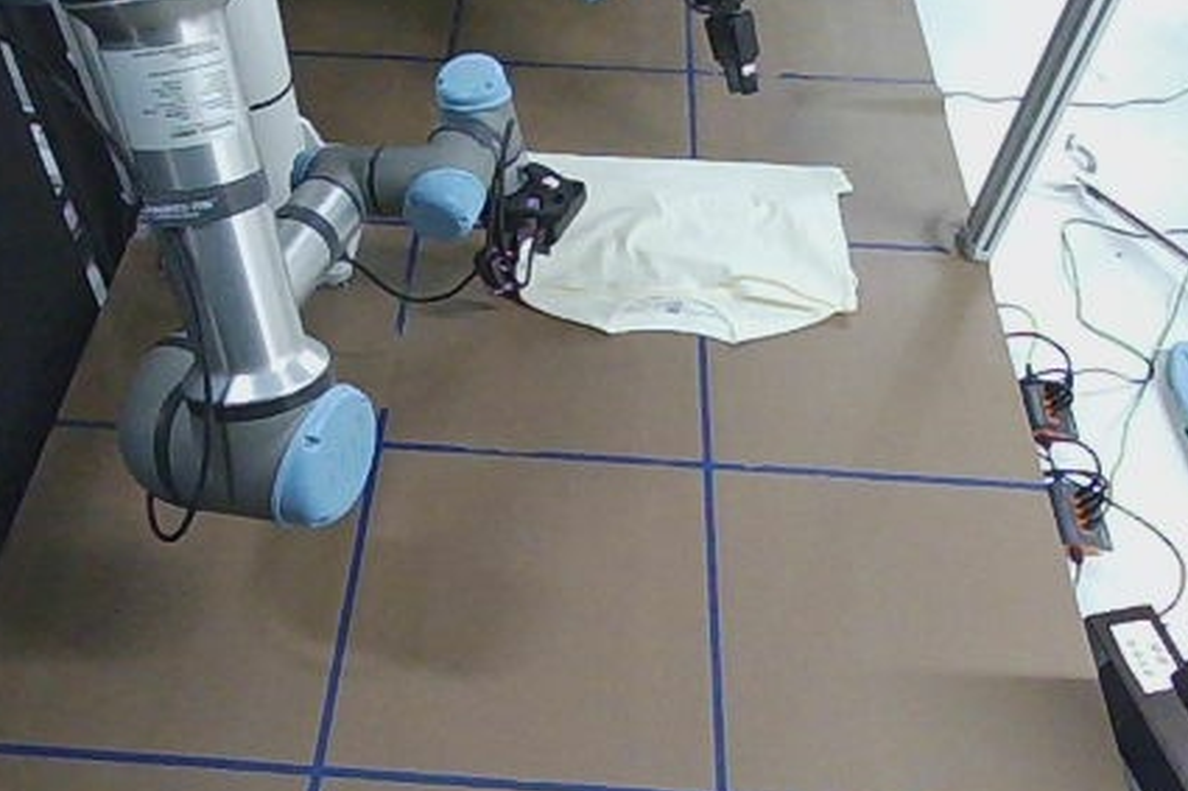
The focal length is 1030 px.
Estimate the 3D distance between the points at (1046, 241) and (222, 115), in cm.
139.5
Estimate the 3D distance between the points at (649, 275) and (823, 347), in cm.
25.1
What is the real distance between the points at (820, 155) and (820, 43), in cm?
30.7
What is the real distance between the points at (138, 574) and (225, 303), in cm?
51.4
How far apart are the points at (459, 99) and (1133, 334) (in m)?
1.065
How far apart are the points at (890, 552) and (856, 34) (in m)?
1.050
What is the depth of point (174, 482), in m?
0.835
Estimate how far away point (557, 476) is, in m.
1.226
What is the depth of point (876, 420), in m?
1.279
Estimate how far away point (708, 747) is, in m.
1.034
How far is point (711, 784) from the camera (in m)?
1.014
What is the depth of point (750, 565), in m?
1.156
